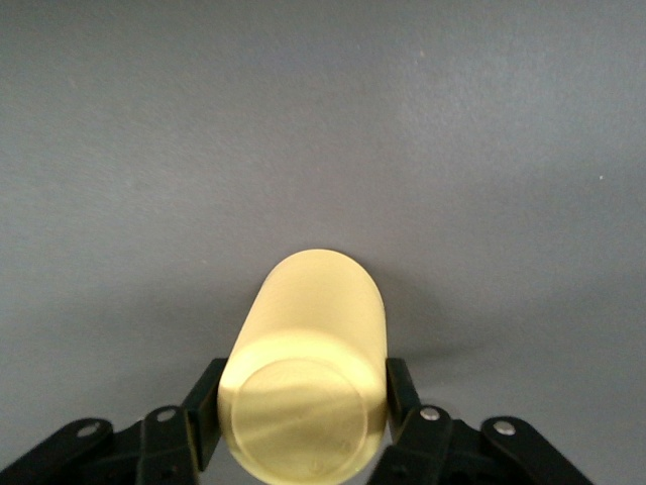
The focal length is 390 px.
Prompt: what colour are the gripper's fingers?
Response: the gripper's fingers are black.

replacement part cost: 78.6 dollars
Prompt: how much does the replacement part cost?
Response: the replacement part costs 78.6 dollars.

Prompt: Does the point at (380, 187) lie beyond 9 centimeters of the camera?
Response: yes

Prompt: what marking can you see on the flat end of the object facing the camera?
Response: a round ring outline

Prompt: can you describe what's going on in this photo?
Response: a smooth, pale yellow cup-like object is sitting between two black gripper fingers. the surface behind it is plain grey, with soft shadows around the object.

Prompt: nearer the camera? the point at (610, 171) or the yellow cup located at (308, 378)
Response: the yellow cup located at (308, 378)

